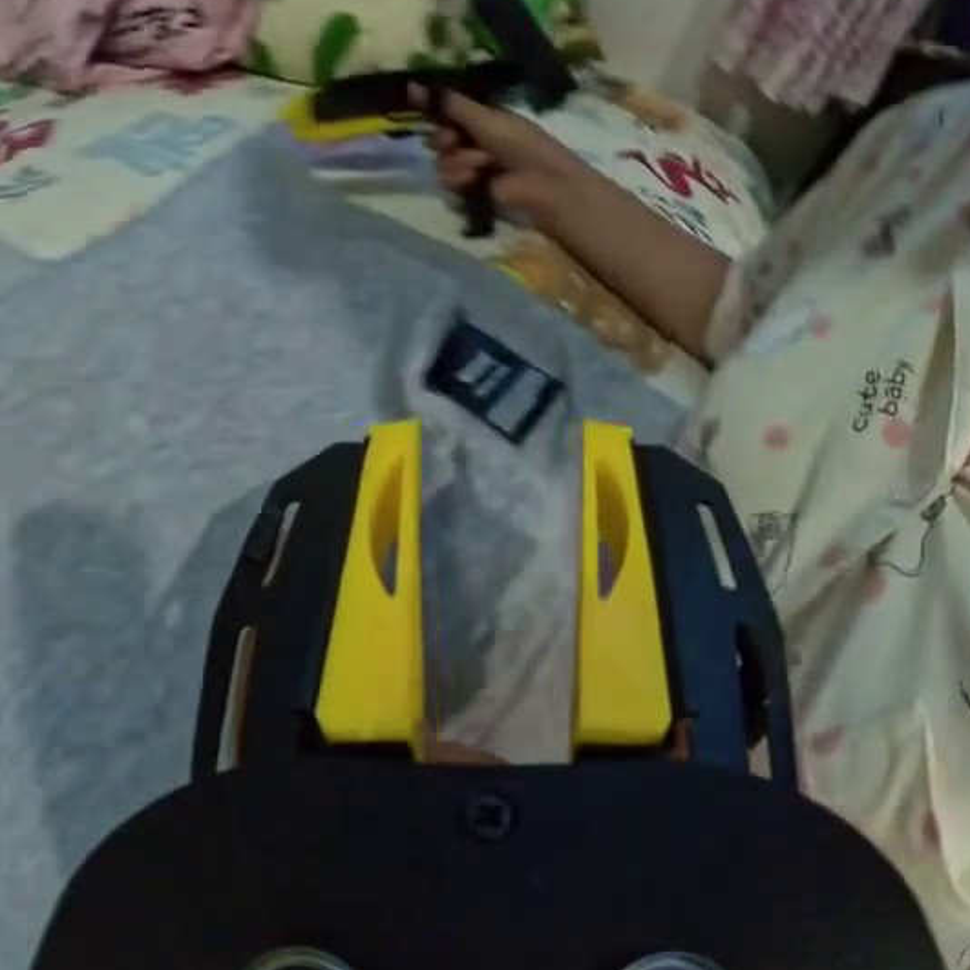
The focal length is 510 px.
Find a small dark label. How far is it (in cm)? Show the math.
Position in the image: (474, 369)
Edges: (441, 350), (541, 414)
Apparent size = √((541 - 441)² + (414 - 350)²) = 119 px
Real size ≈ 8.6 cm
Distance = focal length × real size / apparent size = 510 × 8.6 / 119 = 36.9 cm
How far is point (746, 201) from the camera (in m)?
0.821
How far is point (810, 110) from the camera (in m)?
0.903
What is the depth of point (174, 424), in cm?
28.3
